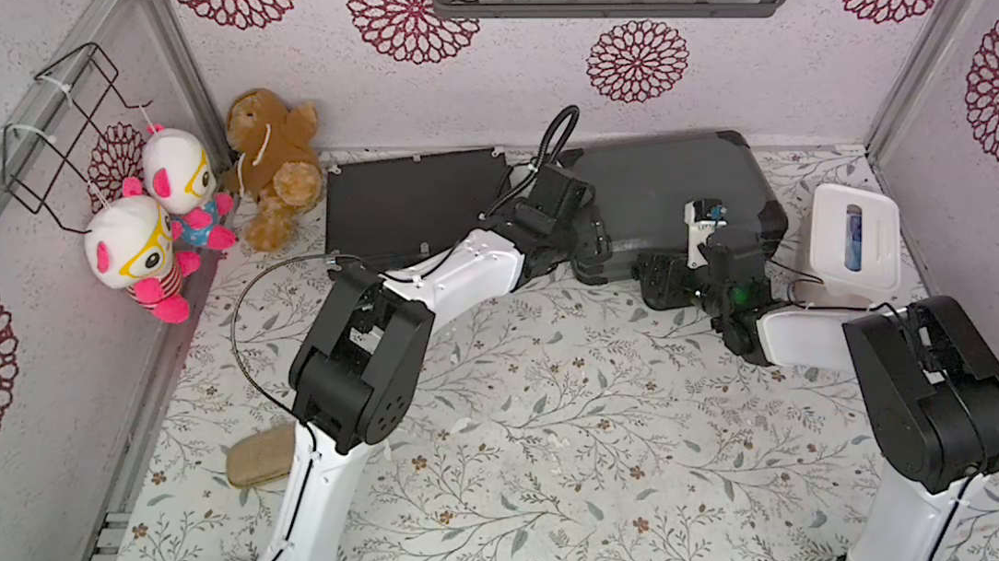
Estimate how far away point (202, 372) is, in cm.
96.6
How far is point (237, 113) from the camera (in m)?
1.150
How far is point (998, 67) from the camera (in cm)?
97.5
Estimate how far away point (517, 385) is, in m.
0.955
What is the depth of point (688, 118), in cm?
123.7
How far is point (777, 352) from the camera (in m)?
0.716
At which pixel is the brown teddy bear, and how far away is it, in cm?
(274, 142), 111.8 cm
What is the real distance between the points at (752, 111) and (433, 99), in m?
0.571
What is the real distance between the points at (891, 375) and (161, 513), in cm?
83.1
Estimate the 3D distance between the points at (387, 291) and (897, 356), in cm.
41.3
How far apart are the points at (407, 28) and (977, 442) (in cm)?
91.2
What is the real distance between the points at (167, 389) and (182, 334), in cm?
9.7
